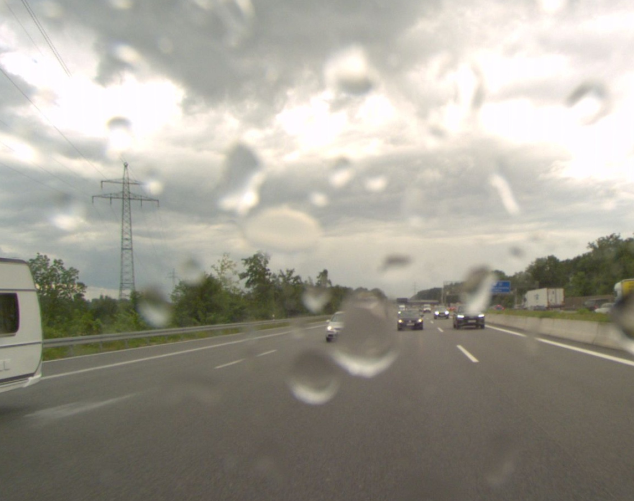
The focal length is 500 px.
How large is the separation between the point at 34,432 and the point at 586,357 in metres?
13.0

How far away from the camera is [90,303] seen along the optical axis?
6382 centimetres

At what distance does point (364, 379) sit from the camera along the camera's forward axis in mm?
11435

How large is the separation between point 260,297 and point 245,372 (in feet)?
225

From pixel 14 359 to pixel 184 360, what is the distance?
977 centimetres

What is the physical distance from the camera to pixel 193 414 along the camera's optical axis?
8.63 metres

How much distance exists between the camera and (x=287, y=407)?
878 cm

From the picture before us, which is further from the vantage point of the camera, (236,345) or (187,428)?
(236,345)

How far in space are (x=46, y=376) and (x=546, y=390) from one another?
9.02 m

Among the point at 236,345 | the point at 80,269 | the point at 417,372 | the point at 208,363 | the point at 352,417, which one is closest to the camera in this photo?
the point at 352,417

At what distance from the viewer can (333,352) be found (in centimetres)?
1936

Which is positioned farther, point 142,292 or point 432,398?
point 142,292

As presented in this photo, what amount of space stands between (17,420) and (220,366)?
7.15 m

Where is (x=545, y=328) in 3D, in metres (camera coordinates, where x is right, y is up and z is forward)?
(11.70, -3.88, 23.71)

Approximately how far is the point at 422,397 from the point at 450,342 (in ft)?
42.6

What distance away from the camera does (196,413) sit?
28.7 ft

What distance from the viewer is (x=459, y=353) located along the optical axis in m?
16.5

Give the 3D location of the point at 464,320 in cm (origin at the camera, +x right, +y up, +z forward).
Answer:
(1051, -487, 3397)

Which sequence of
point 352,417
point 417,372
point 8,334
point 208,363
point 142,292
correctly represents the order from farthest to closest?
point 142,292 > point 208,363 > point 417,372 > point 8,334 > point 352,417

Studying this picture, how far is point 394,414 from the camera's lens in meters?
7.56

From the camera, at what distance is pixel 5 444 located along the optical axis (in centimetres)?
753

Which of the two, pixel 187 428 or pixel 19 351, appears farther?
pixel 19 351

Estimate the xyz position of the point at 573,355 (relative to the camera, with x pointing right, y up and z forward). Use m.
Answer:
(7.89, -3.16, 14.00)
